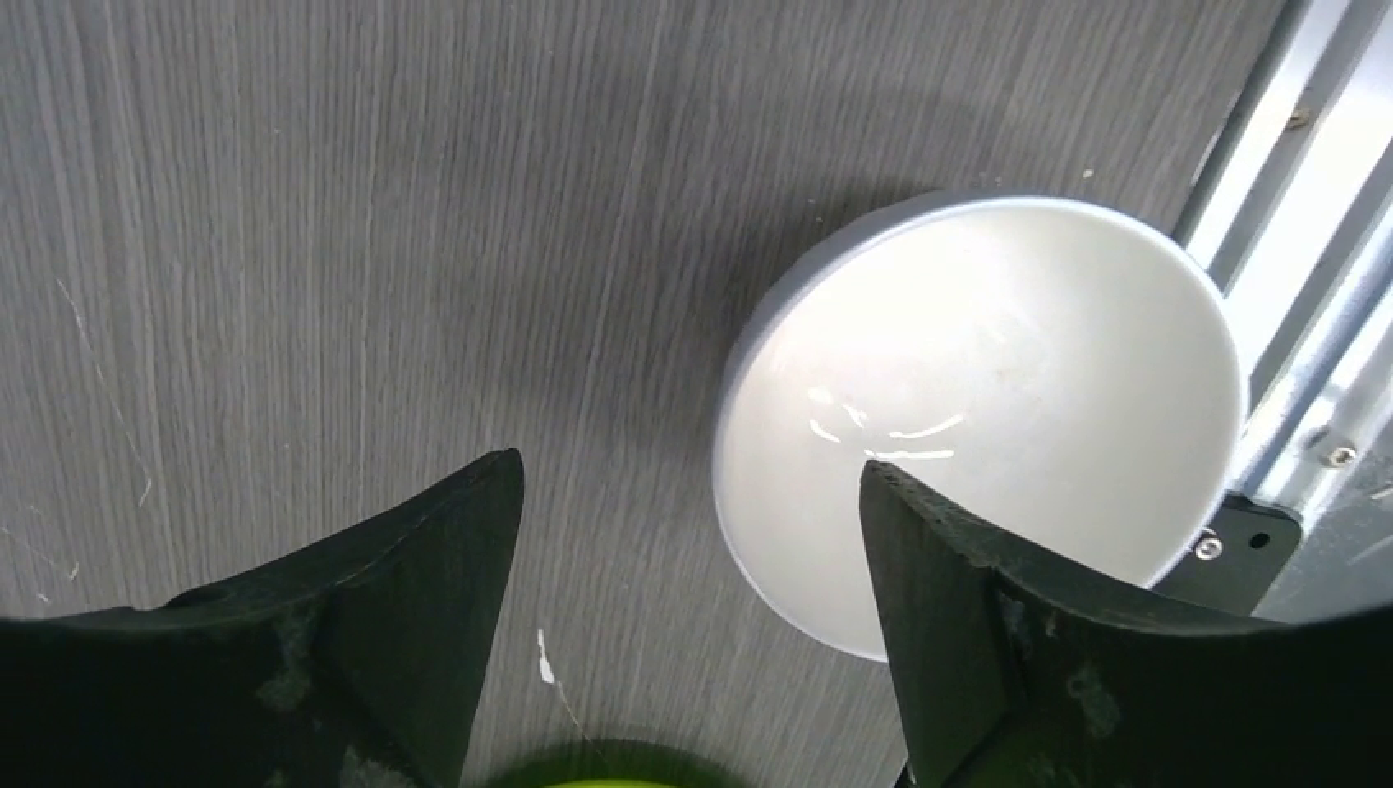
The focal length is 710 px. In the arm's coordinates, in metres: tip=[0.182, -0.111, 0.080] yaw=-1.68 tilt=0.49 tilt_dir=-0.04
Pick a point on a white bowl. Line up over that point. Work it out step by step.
White bowl: pixel (940, 324)
Spot straight below the gripper: (699, 359)
Offset right in the picture ≈ 0.068 m
Offset up in the picture ≈ 0.015 m
Picture right, in the arm's axes = (cos(yaw), sin(yaw)) = (cos(-1.68), sin(-1.68)) = (-0.109, -0.994)
Picture up, in the arm's axes = (-sin(yaw), cos(yaw)) = (0.994, -0.109)
Move = offset right × picture right + offset up × picture up = 0.068 × (-0.109, -0.994) + 0.015 × (0.994, -0.109) = (0.007, -0.069) m
New position = tip + move = (0.182, -0.111) + (0.007, -0.069) = (0.189, -0.180) m
Length of the move = √(0.007² + (-0.069)²) = 0.069 m
Already lined up (within 0.02 m)? 0.069 ≥ 0.02, so no
